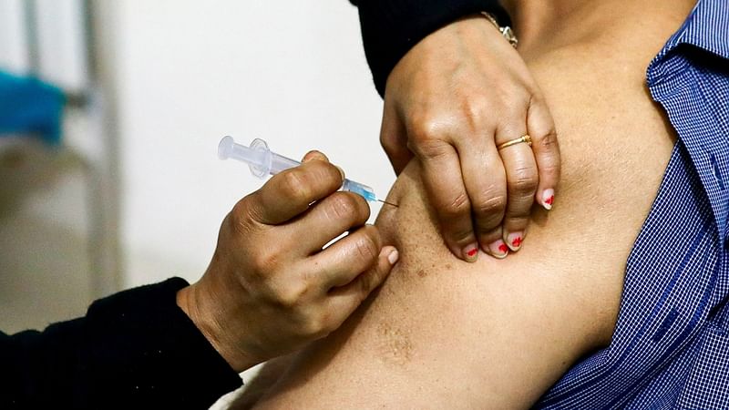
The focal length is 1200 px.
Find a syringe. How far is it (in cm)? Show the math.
Pixel: (278, 163)
Opposite edges: (218, 145), (396, 205)
Size in the image = sqrt((396 - 218)^2 + (205 - 145)^2) = 188 px
Real size ≈ 10.5 cm
Depth = focal length * real size / size in the image = 1200 * 10.5 / 188 = 67.0 cm
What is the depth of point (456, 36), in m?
0.703
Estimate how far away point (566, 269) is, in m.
0.647
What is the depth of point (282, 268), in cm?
63.5
